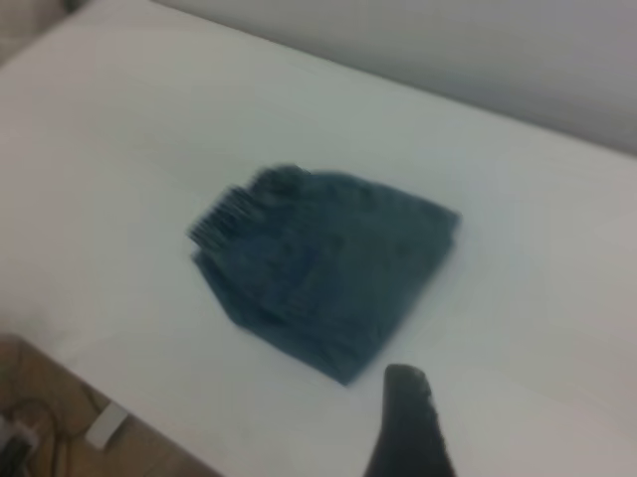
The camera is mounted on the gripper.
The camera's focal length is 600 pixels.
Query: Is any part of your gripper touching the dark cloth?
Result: No, it isn't.
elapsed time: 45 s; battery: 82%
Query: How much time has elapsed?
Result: 45 seconds
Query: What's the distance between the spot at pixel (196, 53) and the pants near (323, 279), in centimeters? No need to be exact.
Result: roughly 44 cm
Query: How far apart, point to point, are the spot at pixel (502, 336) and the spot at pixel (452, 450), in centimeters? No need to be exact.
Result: roughly 13 cm
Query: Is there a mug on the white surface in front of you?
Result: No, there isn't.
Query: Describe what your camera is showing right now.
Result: A dark blue-green piece of folded fabric lies on a white tabletop, with a dark gripper part at the bottom edge and a brown floor with cables in the lower left corner.
